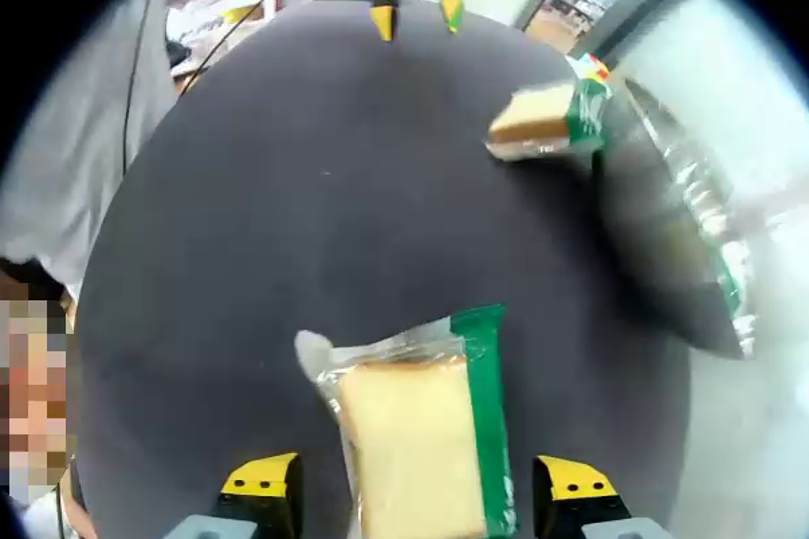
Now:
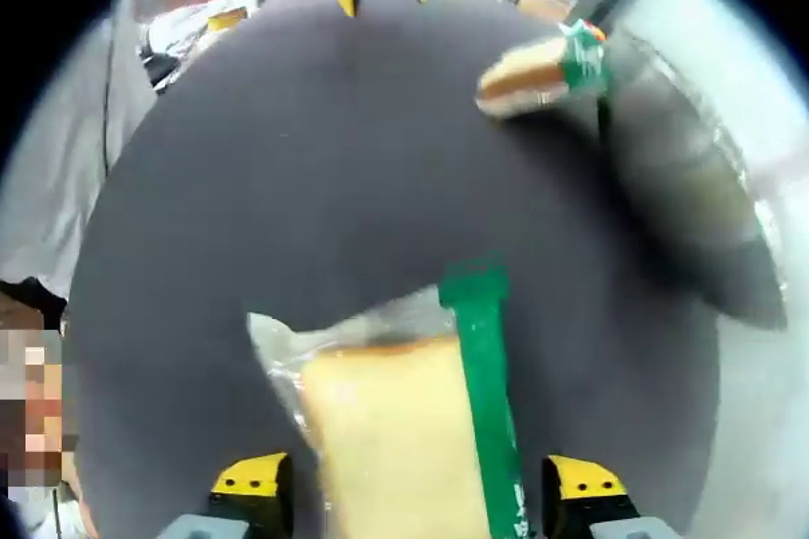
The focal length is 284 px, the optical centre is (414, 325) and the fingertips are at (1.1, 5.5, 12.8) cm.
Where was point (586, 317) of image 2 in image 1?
[568, 345]
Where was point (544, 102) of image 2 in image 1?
[546, 151]
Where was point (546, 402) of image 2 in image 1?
[533, 414]
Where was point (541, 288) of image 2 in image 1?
[530, 319]
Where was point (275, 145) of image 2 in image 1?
[300, 166]
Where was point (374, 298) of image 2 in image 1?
[393, 323]
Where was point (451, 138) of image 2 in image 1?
[463, 179]
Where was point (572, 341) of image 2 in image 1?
[555, 364]
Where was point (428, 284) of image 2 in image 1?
[443, 316]
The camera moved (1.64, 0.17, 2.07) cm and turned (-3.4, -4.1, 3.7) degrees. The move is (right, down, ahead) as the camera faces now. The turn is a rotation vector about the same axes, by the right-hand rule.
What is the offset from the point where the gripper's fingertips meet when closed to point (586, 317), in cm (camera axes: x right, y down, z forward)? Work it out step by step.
Match in image 1: (568, 345)
Lens distortion: too large to triangulate
Estimated depth ≈ 15.1 cm
Right of the camera ≈ 10.6 cm
Down from the camera ≈ -0.5 cm
From the fingertips = (right, down, depth) − fingertips = (10.6, -0.5, 15.1) − (1.1, 5.5, 12.8) = (9.5, -6.0, 2.3) cm
Between the fingers? no
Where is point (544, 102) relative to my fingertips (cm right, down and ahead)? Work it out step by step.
Match in image 1: (546, 151)
Lens distortion: too large to triangulate
Estimated depth ≈ 13.7 cm
Right of the camera ≈ 9.1 cm
Down from the camera ≈ -15.7 cm
From the fingertips = (right, down, depth) − fingertips = (9.1, -15.7, 13.7) − (1.1, 5.5, 12.8) = (8.0, -21.2, 0.9) cm
Between the fingers? no
